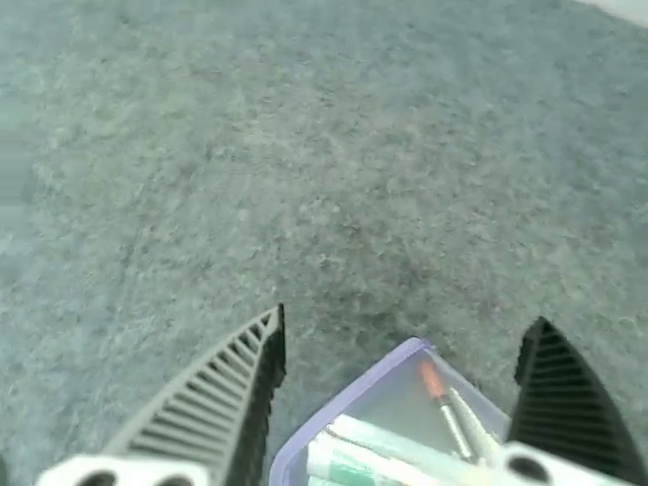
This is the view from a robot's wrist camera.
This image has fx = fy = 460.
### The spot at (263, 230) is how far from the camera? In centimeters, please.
~29.5 cm

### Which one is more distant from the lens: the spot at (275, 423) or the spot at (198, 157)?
the spot at (198, 157)

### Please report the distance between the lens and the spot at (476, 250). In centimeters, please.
~32.3 cm

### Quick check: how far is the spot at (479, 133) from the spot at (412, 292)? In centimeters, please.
~14.6 cm

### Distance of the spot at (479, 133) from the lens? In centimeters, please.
~35.9 cm

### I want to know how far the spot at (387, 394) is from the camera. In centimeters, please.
~27.6 cm

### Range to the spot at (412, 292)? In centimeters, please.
~30.2 cm

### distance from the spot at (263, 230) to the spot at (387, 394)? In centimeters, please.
~12.8 cm

